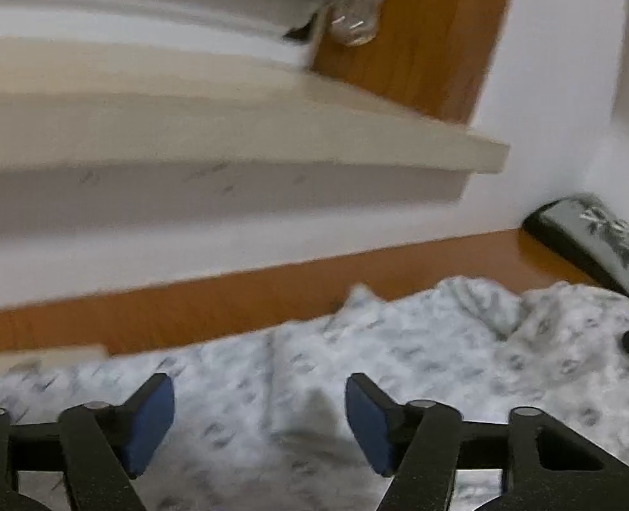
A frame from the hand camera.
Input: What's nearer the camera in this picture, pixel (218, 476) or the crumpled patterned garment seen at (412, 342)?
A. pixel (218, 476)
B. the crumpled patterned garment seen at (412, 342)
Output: A
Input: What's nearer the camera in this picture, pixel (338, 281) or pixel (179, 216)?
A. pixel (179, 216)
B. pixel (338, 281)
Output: A
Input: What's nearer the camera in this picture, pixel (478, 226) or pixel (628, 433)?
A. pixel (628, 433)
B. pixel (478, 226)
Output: A
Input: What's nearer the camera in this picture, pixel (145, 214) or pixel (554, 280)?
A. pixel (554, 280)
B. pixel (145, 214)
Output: B
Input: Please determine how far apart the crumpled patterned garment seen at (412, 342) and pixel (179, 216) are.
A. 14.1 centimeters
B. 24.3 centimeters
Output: A
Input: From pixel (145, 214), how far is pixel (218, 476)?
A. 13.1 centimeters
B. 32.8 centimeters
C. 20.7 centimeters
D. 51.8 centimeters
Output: A
